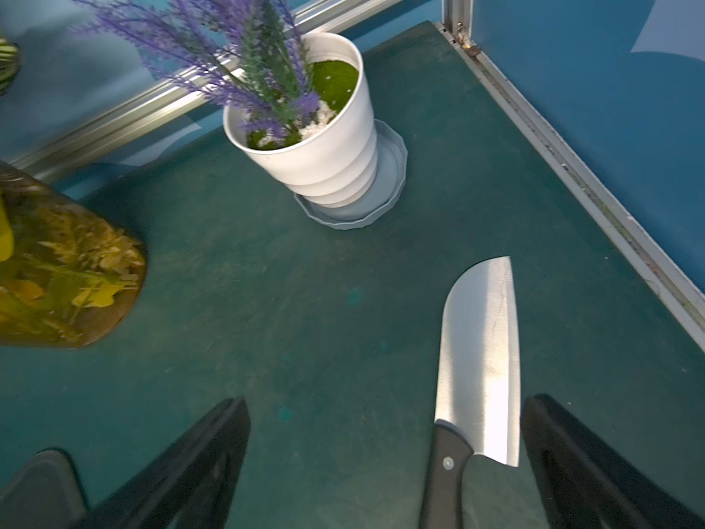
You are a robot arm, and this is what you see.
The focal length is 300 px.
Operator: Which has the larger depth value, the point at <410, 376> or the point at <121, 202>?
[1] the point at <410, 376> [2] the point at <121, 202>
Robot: [2]
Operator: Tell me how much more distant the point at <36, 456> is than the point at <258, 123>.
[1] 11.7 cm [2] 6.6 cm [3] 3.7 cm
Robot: [1]
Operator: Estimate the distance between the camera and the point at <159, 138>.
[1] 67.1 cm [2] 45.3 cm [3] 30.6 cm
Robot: [2]
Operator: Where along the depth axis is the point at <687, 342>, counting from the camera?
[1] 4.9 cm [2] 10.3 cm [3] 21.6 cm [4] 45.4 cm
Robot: [3]
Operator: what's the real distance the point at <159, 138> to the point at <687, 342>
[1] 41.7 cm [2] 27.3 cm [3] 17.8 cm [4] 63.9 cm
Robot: [4]
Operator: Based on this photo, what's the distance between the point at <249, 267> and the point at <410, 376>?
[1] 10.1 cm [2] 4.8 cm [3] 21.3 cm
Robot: [3]
